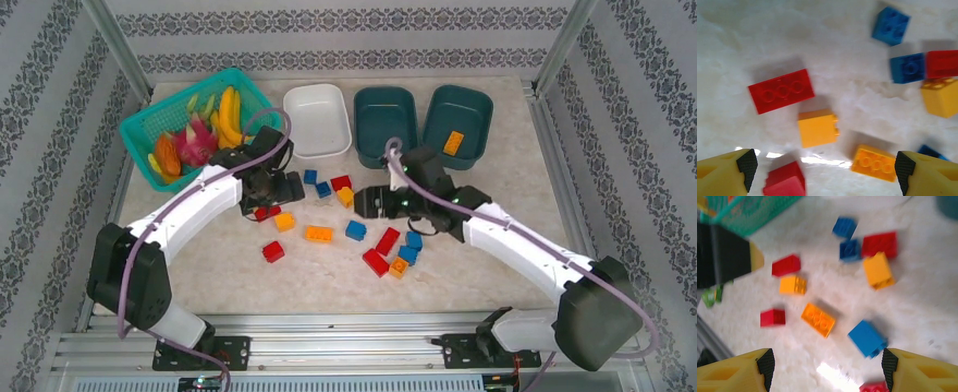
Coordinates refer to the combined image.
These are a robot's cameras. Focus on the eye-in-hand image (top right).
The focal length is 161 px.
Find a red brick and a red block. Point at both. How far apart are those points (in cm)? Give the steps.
Red brick: at (941, 63), depth ≈ 19.3 cm
Red block: at (783, 180), depth ≈ 17.4 cm
Gap across the image ≈ 22.9 cm
Depth gap = 19.3 − 17.4 = 1.9 cm
Distance = √(gap across the image² + depth gap²) = √(22.9² + 1.9²) = 23.0 cm
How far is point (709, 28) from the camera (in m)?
0.169
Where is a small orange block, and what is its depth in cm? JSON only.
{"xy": [818, 130], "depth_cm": 17.1}
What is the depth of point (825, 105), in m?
0.200
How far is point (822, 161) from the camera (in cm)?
21.1
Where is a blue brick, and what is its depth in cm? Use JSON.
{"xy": [907, 69], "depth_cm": 18.6}
